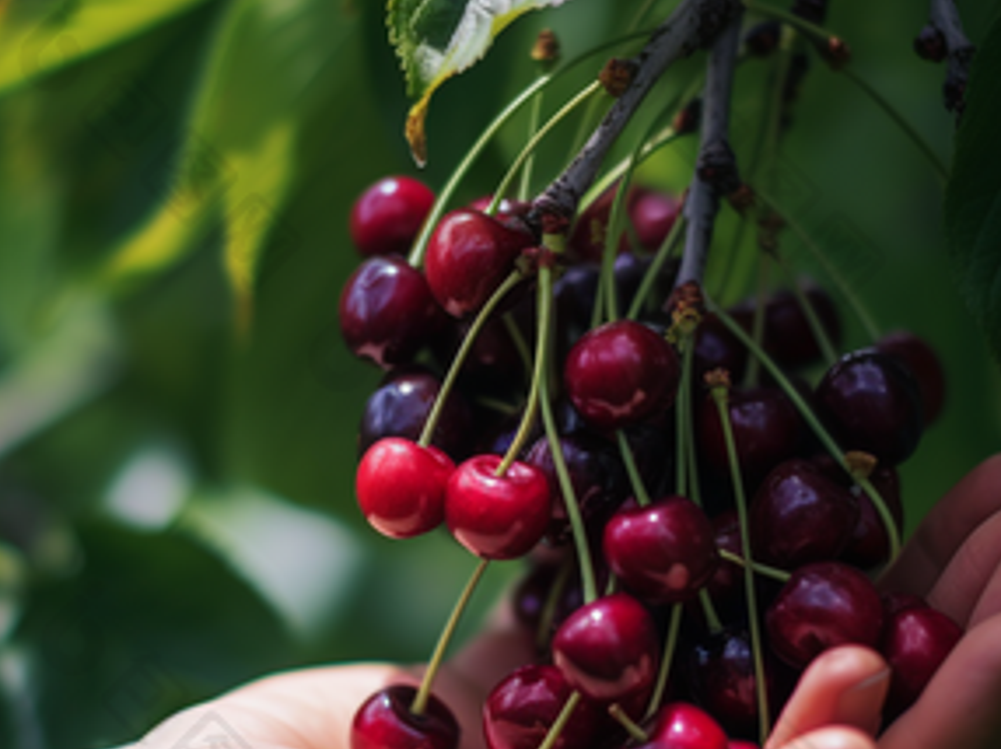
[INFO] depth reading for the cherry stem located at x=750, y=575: 0.358 m
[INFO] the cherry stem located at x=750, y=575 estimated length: 0.067 m
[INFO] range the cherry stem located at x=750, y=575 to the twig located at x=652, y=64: 0.094 m
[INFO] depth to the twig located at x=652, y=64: 0.350 m
